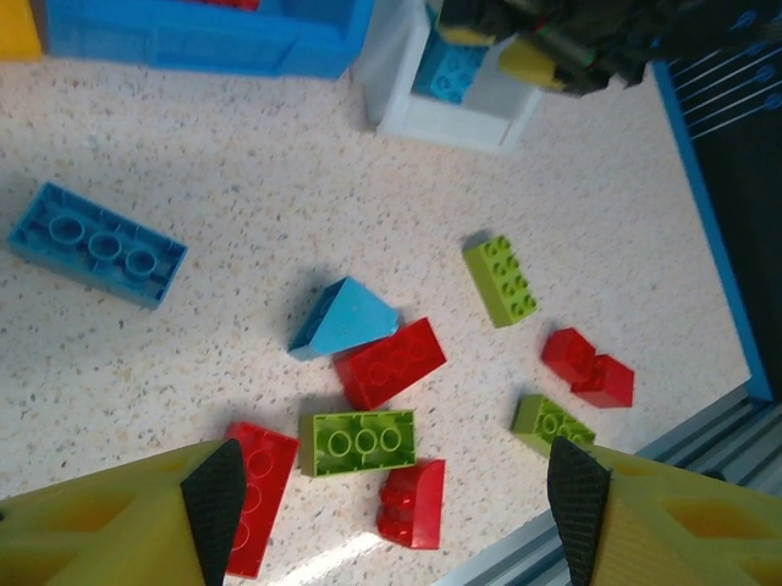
Question: how big is the small green brick located at column 493, row 263 lengthwise
Roughly is fine.
Answer: 61mm

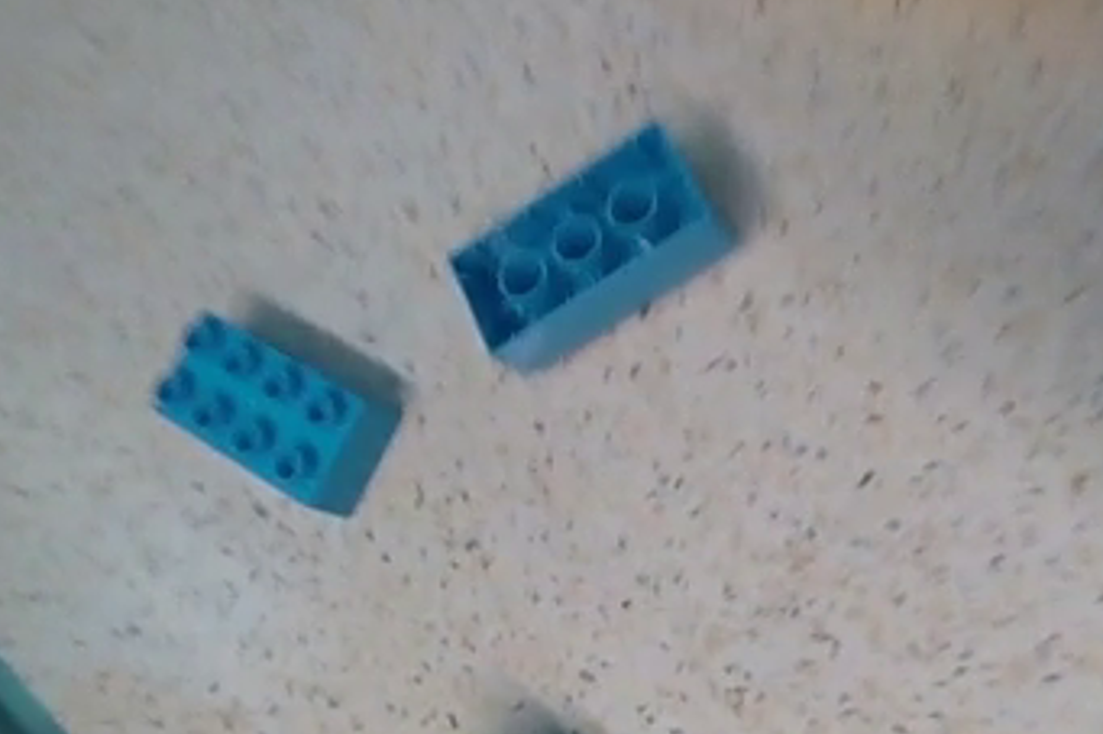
Question: how big is the light blue lego located at column 625, row 227 lengthwise
Roughly is fine.
Answer: 63mm

